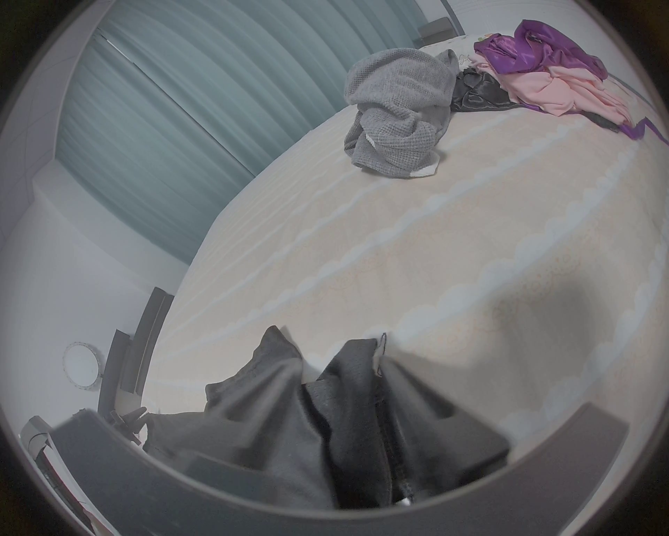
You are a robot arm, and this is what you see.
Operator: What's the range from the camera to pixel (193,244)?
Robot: 177.1 centimeters
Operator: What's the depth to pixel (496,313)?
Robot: 7.6 centimeters
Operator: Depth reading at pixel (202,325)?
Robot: 29.1 centimeters
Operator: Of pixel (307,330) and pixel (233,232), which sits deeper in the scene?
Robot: pixel (233,232)
